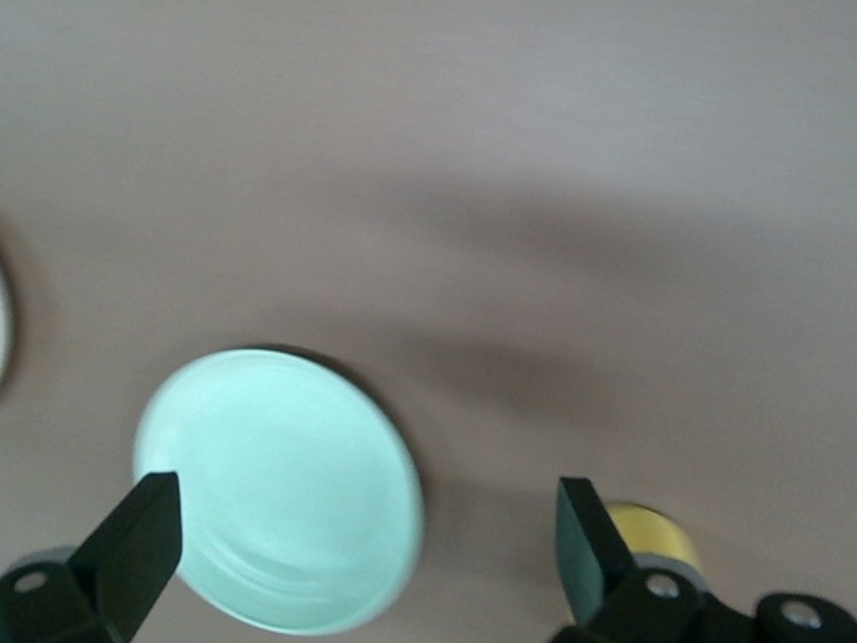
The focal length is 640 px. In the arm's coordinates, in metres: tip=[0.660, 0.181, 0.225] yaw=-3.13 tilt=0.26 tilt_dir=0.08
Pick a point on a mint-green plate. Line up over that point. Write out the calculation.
Mint-green plate: pixel (300, 488)
Going straight down, the gripper lands at: (494, 308)
Error right in the image ≈ -0.128 m
Error up in the image ≈ -0.127 m
Image right, in the arm's axes = (cos(yaw), sin(yaw)) = (cos(-3.13), sin(-3.13)) = (-1.000, -0.012)
Image up, in the arm's axes = (-sin(yaw), cos(yaw)) = (0.012, -1.000)
Move = error right · image right + error up · image up = -0.128 · (-1.000, -0.012) + (-0.127) · (0.012, -1.000) = (0.126, 0.129) m
Target = tip + move = (0.660, 0.181) + (0.126, 0.129) = (0.786, 0.310) m
Length of the move = √(0.126² + 0.129²) = 0.180 m
Lined up already (within 0.02 m)? 0.180 ≥ 0.02, so no
